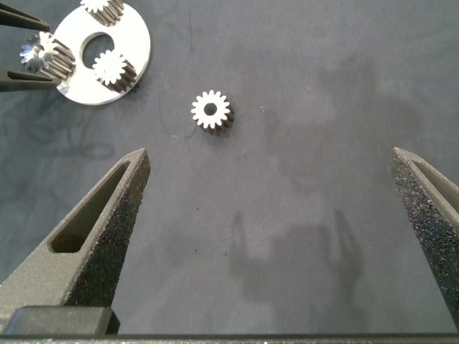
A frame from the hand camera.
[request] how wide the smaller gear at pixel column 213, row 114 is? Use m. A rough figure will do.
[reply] 0.04m wide.
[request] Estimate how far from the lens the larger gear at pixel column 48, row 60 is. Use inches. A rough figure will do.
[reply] Around 14in.
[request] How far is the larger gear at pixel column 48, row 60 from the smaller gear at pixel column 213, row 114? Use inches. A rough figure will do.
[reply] Looks like 8in.
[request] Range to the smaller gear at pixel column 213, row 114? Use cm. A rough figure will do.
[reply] Maybe 34cm.
